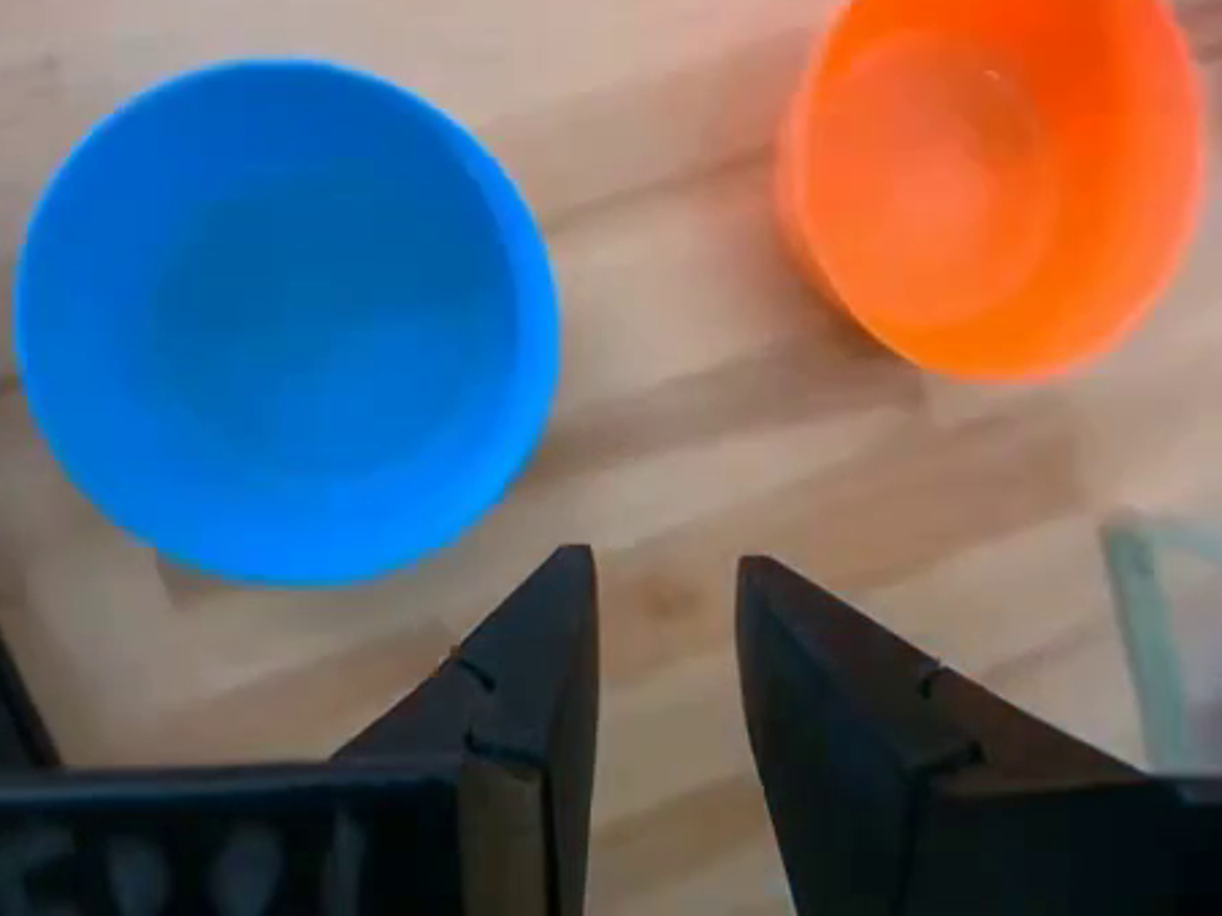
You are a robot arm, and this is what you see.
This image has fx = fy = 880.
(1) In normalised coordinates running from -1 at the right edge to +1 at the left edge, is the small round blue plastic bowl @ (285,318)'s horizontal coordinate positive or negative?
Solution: Positive
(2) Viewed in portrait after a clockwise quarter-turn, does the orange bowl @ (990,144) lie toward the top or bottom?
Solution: Bottom
